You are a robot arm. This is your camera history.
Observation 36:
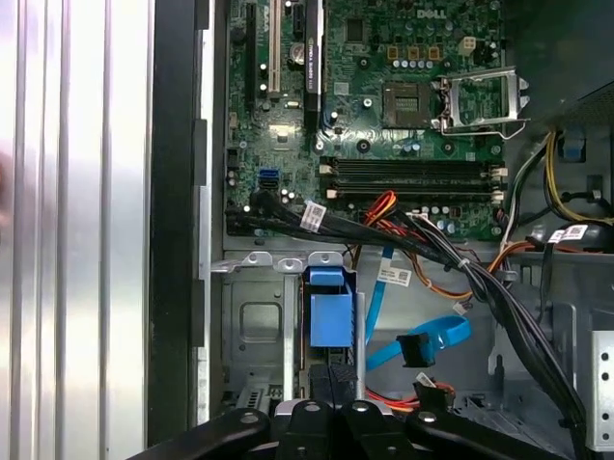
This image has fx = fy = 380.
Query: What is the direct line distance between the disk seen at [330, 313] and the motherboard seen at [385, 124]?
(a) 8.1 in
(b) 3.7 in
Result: a
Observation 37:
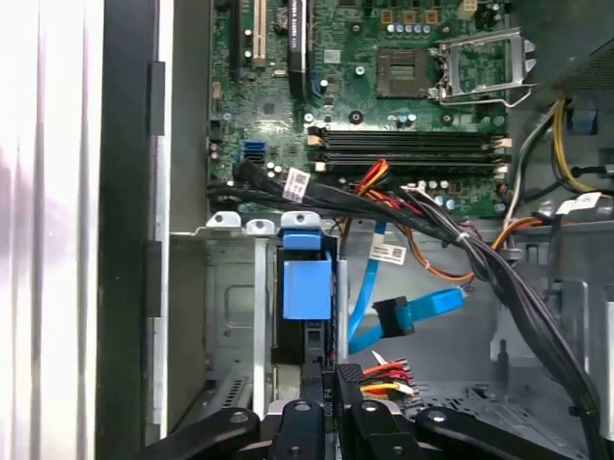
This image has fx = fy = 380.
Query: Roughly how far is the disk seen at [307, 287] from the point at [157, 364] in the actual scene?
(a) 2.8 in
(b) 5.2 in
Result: a
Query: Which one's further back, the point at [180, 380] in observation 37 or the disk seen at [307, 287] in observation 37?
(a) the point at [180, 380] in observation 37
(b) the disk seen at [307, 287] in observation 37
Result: a
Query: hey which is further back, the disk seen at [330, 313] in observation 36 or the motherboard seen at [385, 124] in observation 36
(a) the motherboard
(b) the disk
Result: a
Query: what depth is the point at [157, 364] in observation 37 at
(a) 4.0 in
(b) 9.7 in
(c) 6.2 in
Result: c
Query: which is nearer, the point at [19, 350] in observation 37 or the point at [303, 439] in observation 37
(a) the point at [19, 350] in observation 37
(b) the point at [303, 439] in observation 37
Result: b
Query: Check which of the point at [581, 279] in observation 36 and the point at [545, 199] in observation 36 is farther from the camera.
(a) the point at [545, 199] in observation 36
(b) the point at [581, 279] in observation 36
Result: a
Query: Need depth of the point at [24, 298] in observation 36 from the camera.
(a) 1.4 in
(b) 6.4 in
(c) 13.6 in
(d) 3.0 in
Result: c
